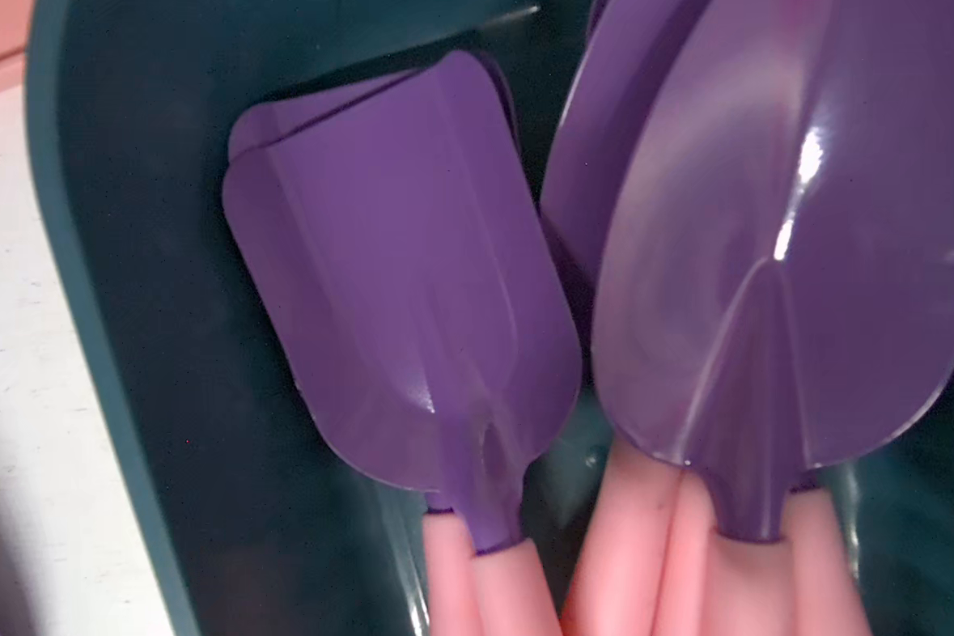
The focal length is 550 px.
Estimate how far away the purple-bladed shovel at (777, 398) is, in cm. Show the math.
Real size ≈ 6.2 cm
Opposite edges: (597, 385), (925, 410)
Size in the image = √((925 - 597)² + (410 - 385)²) = 329 px
Distance from the camera = focal length · real size / size in the image = 550 · 6.2 / 329 = 10.4 cm
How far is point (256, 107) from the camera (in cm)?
11.9
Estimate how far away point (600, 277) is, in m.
0.107
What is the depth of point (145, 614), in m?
0.179
